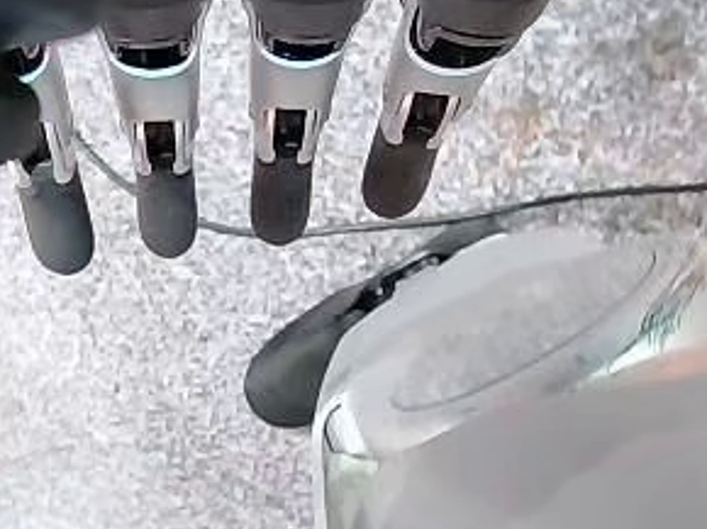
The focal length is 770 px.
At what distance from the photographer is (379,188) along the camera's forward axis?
165 millimetres

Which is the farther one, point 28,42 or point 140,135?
point 140,135

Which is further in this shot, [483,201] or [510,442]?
[483,201]

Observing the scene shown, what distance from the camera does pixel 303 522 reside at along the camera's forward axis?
1.745ft

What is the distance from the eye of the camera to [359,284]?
0.521 metres

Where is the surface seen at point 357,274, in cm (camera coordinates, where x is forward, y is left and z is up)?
(55.2, -0.2, -0.8)

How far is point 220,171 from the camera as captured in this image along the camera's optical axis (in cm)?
57.3

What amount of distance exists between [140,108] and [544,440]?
0.093m

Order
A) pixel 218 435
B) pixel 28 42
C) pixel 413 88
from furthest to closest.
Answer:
pixel 218 435 > pixel 413 88 > pixel 28 42

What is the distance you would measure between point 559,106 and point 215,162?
9.06 inches

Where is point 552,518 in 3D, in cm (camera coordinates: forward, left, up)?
(12.0, -3.0, -3.9)

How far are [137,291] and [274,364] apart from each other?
0.120 m

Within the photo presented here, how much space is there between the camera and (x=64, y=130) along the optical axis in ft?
0.420

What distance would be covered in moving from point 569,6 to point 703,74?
92mm

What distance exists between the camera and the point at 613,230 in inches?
21.73

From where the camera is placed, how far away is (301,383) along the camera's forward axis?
1.664 feet

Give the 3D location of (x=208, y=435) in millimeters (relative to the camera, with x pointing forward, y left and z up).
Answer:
(541, 103, -122)

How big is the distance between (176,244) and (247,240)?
391 mm

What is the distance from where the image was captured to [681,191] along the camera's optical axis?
55.2 cm

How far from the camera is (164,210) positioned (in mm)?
162

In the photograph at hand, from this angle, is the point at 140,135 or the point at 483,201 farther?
the point at 483,201

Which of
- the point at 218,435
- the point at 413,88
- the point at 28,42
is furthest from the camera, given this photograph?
the point at 218,435

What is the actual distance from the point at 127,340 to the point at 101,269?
0.056m
